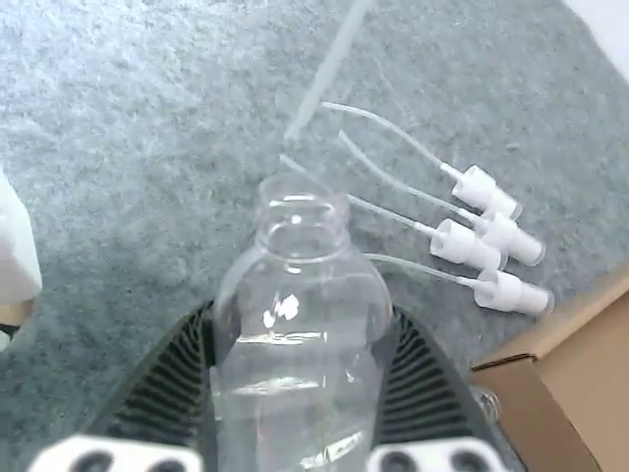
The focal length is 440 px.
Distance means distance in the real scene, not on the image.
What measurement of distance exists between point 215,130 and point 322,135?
64 mm

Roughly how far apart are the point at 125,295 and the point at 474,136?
243 millimetres

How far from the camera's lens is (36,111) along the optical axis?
0.763 ft

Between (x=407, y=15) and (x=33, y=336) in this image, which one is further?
(x=407, y=15)

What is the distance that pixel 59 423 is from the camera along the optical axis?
0.182 metres

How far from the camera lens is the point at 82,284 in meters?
0.204

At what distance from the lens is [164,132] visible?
0.808 feet

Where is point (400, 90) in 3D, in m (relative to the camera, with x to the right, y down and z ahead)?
(0.054, -0.101, 0.308)

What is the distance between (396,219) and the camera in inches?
10.38

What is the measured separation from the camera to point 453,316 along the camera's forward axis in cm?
25.1

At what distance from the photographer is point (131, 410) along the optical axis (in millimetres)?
84

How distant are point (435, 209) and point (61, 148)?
210 millimetres

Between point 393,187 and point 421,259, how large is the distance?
4.8cm

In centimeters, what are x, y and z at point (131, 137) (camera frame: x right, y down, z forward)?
(-10.3, -5.4, 24.0)

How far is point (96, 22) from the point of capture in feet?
0.869

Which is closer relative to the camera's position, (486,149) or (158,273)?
(158,273)
